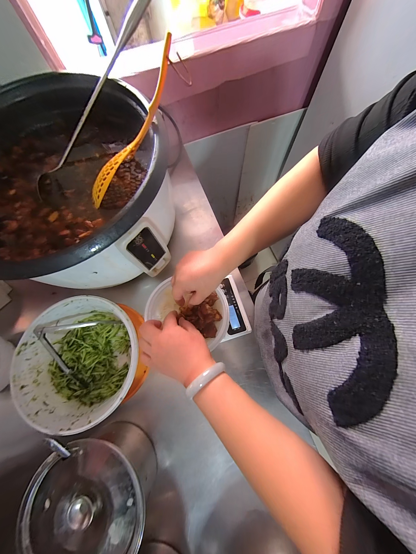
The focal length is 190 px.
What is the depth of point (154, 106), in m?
0.308
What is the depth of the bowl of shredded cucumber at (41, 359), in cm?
40.2
